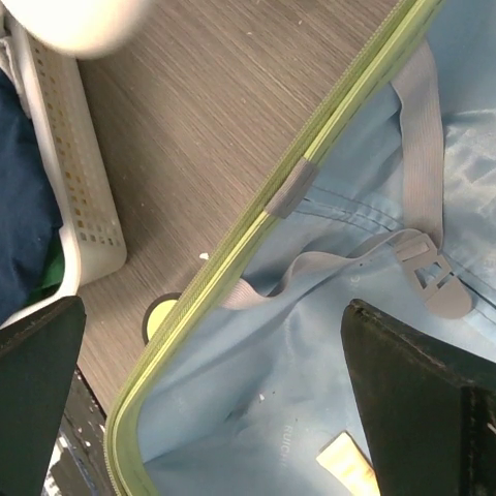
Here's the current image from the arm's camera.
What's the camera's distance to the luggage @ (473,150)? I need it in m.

It's about 0.255 meters away.

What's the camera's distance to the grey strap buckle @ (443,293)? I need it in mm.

The grey strap buckle @ (443,293) sits about 276 millimeters away.

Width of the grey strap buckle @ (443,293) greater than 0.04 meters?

No.

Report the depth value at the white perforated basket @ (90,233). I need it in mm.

It's about 360 millimeters away.

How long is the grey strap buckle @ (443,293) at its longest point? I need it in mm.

Estimated 58 millimeters.

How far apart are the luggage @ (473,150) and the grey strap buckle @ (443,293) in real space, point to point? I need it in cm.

Approximately 8.7 centimeters.

